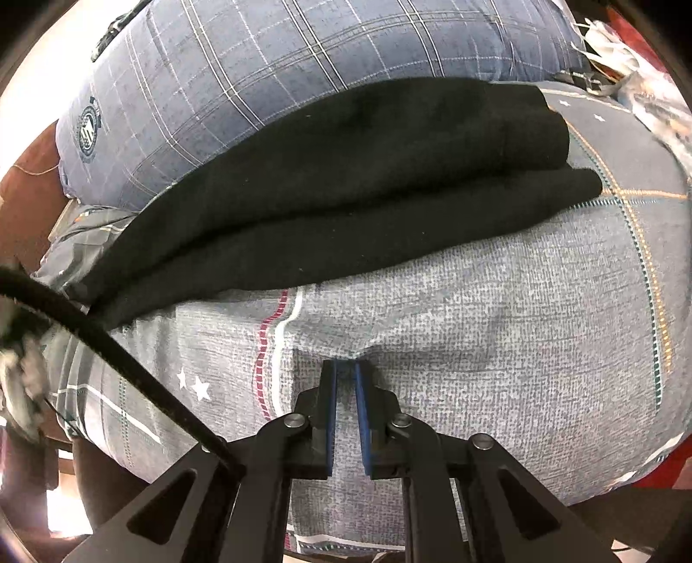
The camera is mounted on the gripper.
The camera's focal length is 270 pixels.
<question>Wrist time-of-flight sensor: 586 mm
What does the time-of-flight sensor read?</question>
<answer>The time-of-flight sensor reads 586 mm.</answer>
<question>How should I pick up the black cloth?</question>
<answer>Pinch a raised fold of it between the jaws and lift slowly, so you don't grab the fabric underneath.</answer>
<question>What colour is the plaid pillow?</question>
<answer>Greyish blue with white lines</answer>
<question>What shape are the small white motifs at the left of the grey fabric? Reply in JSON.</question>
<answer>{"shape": "star"}</answer>
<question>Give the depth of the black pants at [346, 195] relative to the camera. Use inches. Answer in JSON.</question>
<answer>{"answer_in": 5.4}</answer>
